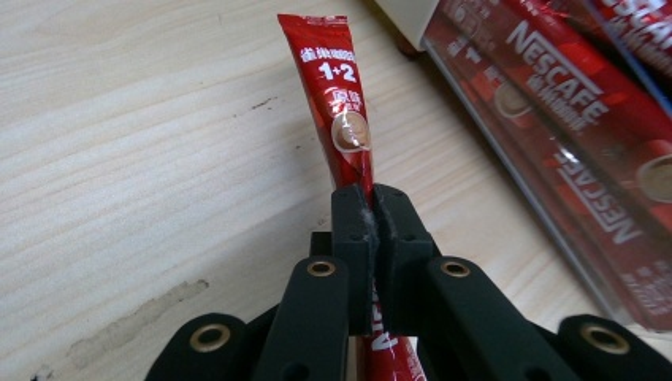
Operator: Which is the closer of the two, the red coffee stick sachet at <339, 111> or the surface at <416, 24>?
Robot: The red coffee stick sachet at <339, 111>
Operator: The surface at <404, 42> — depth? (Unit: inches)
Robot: 6.7 in
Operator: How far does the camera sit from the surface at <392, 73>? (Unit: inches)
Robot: 6.7 in
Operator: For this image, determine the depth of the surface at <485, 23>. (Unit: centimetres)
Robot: 12.2 cm
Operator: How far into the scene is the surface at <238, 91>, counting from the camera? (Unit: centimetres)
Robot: 15.2 cm
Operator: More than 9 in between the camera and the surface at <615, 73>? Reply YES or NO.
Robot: NO
